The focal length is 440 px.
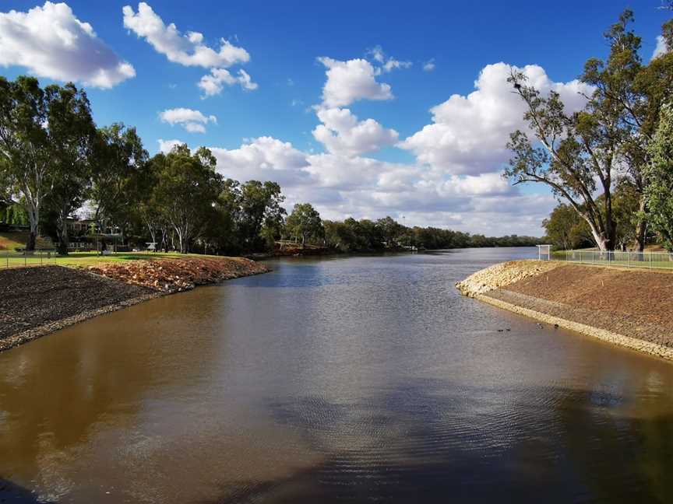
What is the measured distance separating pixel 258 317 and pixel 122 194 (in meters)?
40.2

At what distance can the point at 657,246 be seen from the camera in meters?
69.6

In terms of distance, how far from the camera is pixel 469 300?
1291 inches

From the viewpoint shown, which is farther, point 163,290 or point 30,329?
point 163,290

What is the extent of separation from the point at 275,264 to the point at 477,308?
54.3 meters

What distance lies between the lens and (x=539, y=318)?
24484 millimetres

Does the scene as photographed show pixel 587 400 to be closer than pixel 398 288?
Yes

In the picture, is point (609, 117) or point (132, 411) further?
point (609, 117)

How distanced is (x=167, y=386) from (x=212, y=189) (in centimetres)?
6233

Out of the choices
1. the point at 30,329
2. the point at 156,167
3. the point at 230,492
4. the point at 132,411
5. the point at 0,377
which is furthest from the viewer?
the point at 156,167

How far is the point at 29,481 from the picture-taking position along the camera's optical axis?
24.8 feet

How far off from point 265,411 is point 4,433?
5579mm

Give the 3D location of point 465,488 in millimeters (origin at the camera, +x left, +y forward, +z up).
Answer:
(-2163, 7379, -3979)

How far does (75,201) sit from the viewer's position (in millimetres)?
65312

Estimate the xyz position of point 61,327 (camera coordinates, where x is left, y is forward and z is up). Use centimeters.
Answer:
(1307, 2088, -357)

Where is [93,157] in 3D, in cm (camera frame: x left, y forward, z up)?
(2700, 4894, 1053)

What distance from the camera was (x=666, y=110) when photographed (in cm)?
2141

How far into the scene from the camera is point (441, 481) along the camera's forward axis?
7.59 metres

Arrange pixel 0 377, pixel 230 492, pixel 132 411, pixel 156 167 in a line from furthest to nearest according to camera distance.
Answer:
pixel 156 167 → pixel 0 377 → pixel 132 411 → pixel 230 492

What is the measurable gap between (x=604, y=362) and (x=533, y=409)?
6.31m

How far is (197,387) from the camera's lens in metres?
12.8

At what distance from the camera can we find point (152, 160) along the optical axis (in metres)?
64.6

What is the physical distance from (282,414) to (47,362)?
32.0ft
